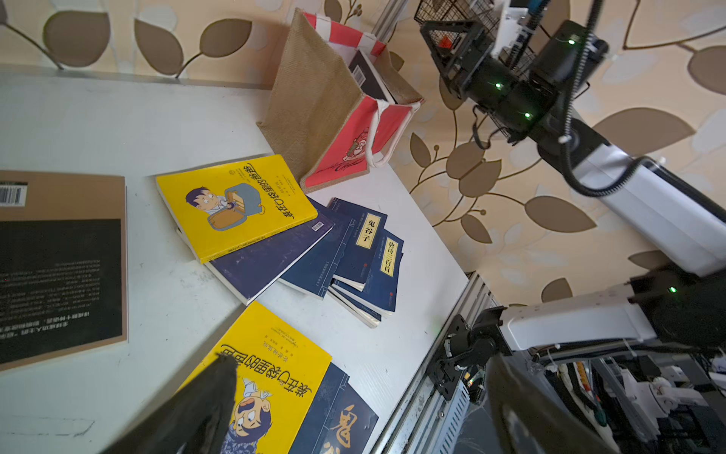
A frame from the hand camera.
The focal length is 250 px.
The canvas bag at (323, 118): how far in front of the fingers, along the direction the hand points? about 44.1 cm
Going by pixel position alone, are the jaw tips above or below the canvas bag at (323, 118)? below
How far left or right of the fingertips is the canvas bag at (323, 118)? 7.1 cm to the left
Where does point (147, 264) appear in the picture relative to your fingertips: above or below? above
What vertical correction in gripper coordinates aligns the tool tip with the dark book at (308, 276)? 17.6 cm down
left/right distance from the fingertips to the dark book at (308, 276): 9.0 cm to the left
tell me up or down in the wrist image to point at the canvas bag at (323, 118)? up
